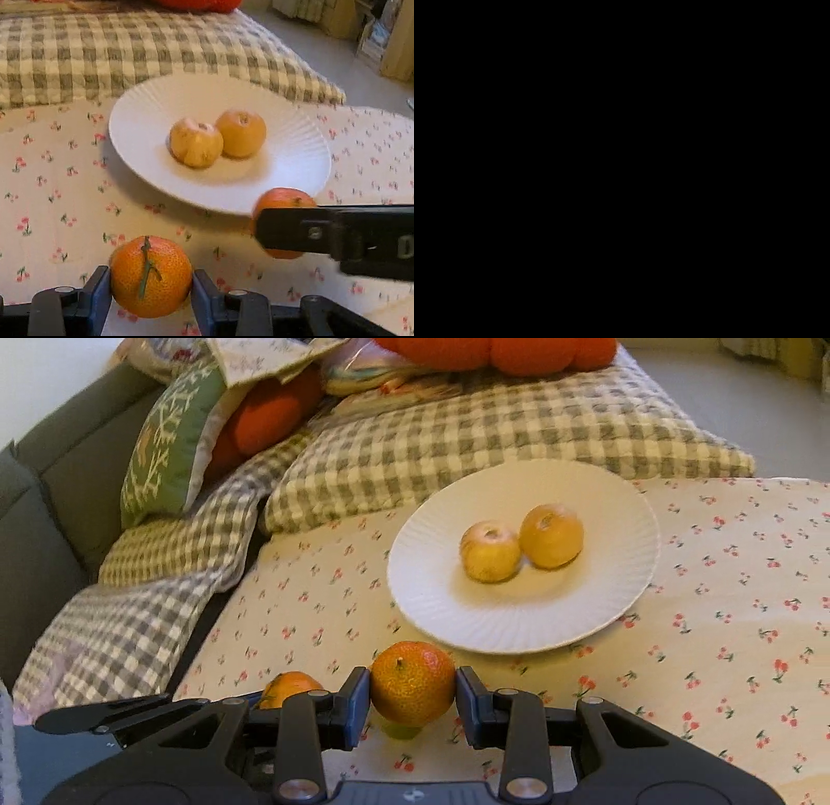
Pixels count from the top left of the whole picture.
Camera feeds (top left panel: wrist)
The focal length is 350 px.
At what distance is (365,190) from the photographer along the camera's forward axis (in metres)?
0.383

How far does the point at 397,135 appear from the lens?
20.15 inches

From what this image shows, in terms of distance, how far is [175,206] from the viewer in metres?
0.301

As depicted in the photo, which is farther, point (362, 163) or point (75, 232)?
point (362, 163)

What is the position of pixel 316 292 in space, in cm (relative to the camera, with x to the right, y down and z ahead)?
(9.2, 9.8, 26.1)

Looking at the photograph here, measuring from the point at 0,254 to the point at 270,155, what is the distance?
26.9cm

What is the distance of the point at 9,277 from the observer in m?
0.216

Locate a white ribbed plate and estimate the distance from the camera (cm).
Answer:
(152, 120), 34.3 cm

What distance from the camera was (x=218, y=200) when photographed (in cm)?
27.0

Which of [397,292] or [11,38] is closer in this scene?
[397,292]

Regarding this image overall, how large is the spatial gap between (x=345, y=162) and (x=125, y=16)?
14.25 inches

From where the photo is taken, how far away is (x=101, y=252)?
0.826 ft

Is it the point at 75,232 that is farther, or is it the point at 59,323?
the point at 75,232

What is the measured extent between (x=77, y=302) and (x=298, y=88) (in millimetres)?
453

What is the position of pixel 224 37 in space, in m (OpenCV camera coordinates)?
(0.029, -0.182, 0.464)

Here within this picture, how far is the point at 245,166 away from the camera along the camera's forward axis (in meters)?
0.348

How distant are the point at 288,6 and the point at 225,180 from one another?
88.82 inches

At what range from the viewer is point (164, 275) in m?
0.132

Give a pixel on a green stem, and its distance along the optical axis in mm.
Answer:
(145, 274), 130 mm
